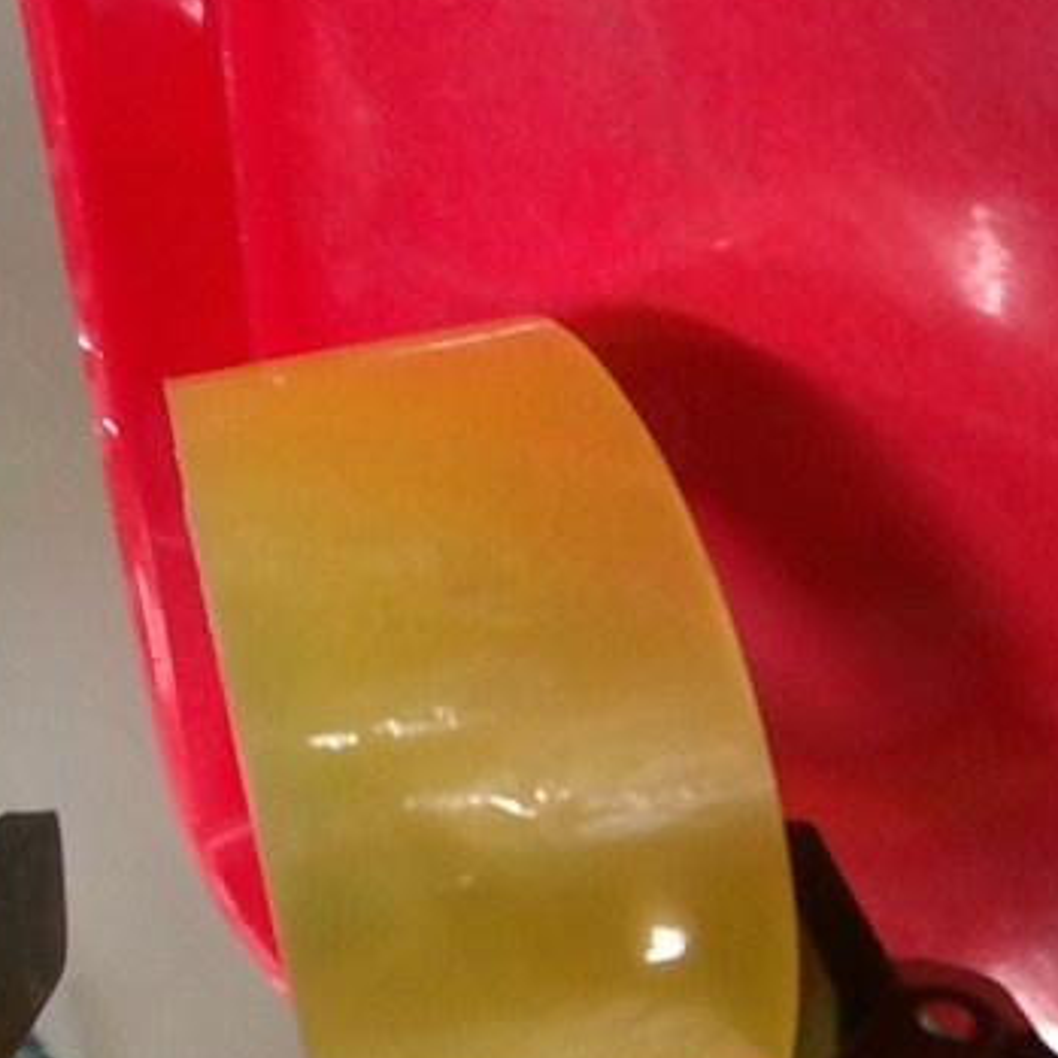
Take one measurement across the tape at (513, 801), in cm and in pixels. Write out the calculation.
True size ≈ 5.0 cm
Opposite edges: (248, 800), (749, 693)
Size in pixels = √((749 - 248)² + (800 - 693)²) = 512 px
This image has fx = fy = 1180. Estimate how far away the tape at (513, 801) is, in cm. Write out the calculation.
Distance = focal length · true size / size in pixels = 1180 · 5.0 / 512 = 11.5 cm
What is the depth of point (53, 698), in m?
0.501
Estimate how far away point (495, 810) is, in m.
0.110
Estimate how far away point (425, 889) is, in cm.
10.9
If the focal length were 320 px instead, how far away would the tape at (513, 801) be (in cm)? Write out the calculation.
Distance = focal length · true size / size in pixels = 320 · 5.0 / 512 = 3.1 cm
